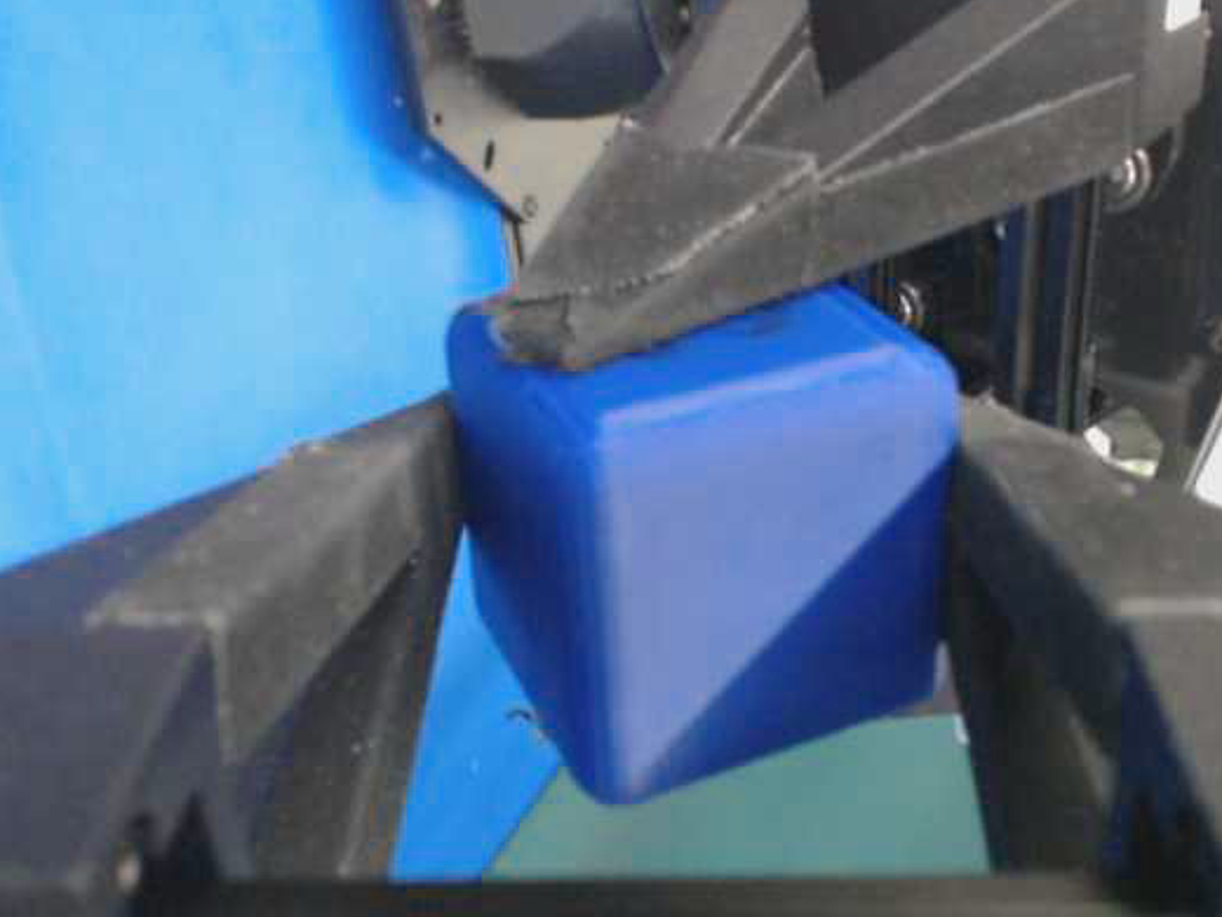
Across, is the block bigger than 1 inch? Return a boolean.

True

